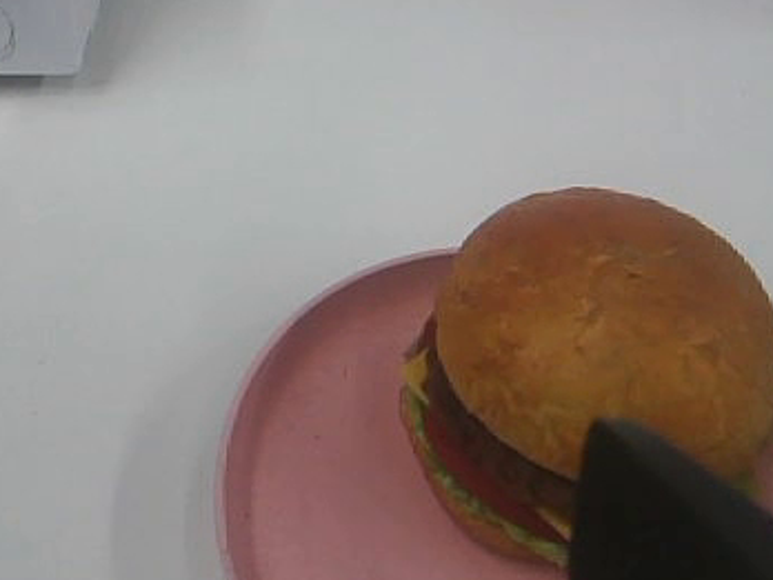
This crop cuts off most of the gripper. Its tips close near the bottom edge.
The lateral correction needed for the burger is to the right.
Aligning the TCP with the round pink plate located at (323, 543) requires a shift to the right.
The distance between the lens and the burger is 29.5 centimetres.
